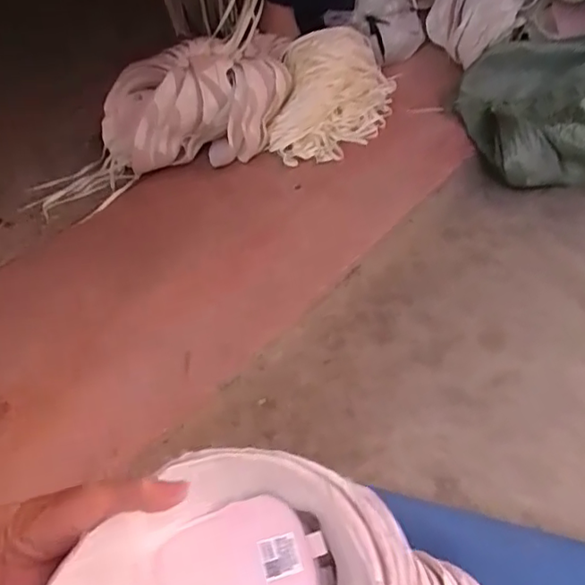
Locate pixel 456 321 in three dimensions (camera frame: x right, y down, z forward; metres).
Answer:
(0.254, 0.045, 0.904)

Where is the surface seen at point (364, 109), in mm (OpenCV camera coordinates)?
(161, -409, 1306)

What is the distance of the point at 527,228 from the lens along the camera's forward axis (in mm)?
1036

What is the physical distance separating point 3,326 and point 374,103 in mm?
899

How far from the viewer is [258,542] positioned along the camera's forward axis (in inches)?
15.65

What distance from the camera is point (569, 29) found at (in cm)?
140.7

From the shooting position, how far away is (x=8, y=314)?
100.0cm

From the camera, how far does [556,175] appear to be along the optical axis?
3.533 feet

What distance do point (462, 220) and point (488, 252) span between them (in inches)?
3.61

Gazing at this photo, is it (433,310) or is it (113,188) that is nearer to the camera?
(433,310)

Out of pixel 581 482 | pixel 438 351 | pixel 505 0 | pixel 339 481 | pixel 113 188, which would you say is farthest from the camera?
pixel 505 0

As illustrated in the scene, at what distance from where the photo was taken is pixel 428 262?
3.318ft

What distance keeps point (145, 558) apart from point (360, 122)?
108.4 cm

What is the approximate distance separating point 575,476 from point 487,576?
192 millimetres

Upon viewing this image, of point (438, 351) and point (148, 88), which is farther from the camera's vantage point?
point (148, 88)

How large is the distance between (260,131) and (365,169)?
0.788ft

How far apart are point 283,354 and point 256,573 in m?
0.493

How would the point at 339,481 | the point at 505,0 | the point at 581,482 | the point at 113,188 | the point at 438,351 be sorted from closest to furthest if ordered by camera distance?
the point at 339,481 < the point at 581,482 < the point at 438,351 < the point at 113,188 < the point at 505,0

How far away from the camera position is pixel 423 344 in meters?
0.881

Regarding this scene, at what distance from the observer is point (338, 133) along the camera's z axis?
1267 mm

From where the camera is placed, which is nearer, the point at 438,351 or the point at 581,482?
the point at 581,482

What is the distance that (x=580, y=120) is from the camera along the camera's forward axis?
1010 mm

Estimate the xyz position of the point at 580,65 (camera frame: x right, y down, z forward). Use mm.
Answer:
(625, -492, 1266)
